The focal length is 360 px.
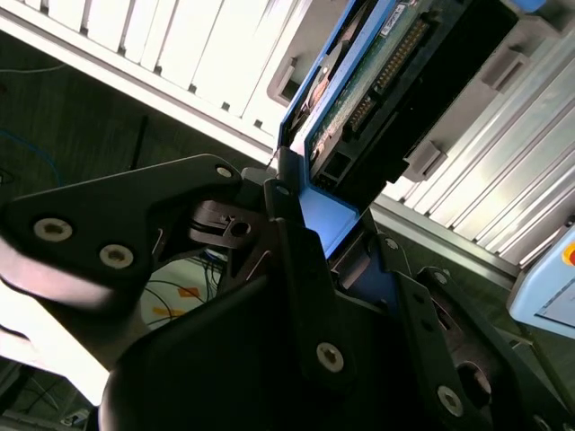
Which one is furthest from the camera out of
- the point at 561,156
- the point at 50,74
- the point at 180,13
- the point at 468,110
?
the point at 50,74

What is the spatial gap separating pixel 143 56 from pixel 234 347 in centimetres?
38.4

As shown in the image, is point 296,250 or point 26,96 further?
point 26,96

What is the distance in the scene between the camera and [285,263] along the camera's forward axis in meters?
0.084

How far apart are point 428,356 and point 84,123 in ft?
4.843

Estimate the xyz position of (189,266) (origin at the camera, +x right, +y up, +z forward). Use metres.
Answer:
(-0.393, -0.213, 1.438)

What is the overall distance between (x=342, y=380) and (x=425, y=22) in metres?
0.095

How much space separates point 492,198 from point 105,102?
125.7 cm

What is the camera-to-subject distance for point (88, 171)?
1.391 metres

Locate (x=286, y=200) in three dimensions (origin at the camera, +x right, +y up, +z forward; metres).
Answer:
(0.000, 0.004, 0.111)

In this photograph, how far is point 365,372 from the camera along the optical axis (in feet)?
0.244

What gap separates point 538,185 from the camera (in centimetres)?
41.5

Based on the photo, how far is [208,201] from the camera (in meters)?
0.103

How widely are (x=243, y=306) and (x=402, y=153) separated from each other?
7.3 cm

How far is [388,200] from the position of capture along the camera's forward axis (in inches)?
17.34

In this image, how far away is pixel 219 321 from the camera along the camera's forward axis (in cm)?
6.8

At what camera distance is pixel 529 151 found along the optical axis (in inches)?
15.52

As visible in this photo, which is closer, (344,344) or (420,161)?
(344,344)

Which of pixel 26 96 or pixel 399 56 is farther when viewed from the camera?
pixel 26 96

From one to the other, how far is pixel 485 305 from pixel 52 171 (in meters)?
1.942

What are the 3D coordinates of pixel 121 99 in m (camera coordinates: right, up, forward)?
(-0.573, 0.399, 1.230)

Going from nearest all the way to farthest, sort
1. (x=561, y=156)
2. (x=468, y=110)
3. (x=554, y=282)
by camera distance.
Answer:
(x=468, y=110), (x=561, y=156), (x=554, y=282)

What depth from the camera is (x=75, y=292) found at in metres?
0.064
